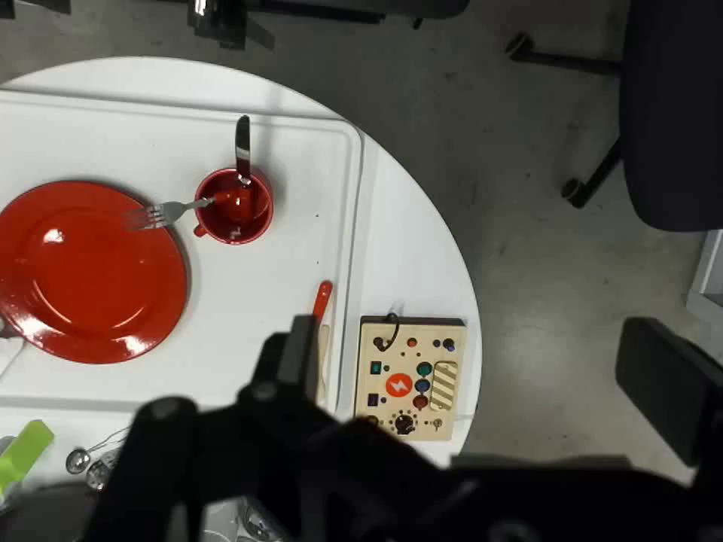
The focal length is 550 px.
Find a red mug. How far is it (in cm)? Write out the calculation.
Position in the image: (232, 220)
Opposite edges: (233, 168), (233, 244)
Size in the image = 244 - 168 = 76 px
True size ≈ 9.0 cm
Depth = focal length × true size / size in the image = 550 × 9.0 / 76 = 65.1 cm
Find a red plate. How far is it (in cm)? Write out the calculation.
Position in the image: (85, 277)
Opposite edges: (13, 201), (156, 344)
Size in the image = √((156 - 13)² + (344 - 201)²) = 202 px
True size ≈ 25.1 cm
Depth = focal length × true size / size in the image = 550 × 25.1 / 202 = 68.3 cm
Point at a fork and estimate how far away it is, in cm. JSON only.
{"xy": [159, 215], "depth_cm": 60.5}
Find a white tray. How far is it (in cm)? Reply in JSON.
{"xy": [4, 141], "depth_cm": 67.7}
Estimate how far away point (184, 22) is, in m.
1.329
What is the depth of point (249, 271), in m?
0.750
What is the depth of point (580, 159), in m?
1.467
